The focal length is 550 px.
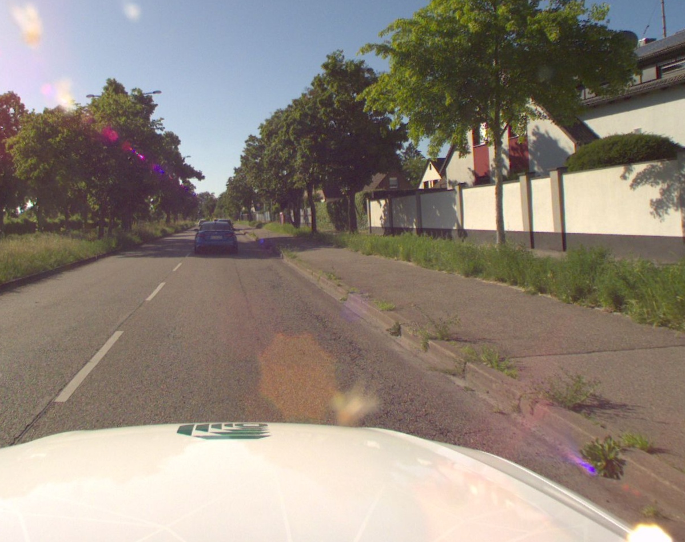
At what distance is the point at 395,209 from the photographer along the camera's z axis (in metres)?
29.1

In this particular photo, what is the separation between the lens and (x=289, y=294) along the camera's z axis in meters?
11.7

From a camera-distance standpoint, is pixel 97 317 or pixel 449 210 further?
pixel 449 210

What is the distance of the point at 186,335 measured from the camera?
7284 mm

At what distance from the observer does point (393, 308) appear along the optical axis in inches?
352

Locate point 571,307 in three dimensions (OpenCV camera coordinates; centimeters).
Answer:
(293, 43, 849)

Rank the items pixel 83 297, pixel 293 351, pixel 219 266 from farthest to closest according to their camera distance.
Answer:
pixel 219 266
pixel 83 297
pixel 293 351

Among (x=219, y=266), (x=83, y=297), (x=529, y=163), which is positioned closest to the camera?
(x=83, y=297)

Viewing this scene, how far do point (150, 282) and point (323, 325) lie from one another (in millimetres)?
6921

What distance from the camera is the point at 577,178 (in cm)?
1519

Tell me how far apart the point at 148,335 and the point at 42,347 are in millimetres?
1397

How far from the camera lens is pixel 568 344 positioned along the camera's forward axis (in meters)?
6.47

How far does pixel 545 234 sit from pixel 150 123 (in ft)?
79.2

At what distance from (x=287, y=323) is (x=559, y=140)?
1795cm

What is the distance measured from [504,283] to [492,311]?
2402mm

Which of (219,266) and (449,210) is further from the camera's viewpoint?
(449,210)

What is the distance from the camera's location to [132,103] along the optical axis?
3428 cm

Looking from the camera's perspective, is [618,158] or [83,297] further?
[618,158]

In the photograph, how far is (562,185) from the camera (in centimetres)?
1574

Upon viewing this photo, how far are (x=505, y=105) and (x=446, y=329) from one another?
584 cm

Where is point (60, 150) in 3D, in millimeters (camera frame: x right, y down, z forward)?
(-14782, -6108, 26208)

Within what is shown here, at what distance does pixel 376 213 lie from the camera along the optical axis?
3255 centimetres

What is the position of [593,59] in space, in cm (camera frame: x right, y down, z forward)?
(434, -381, 1097)
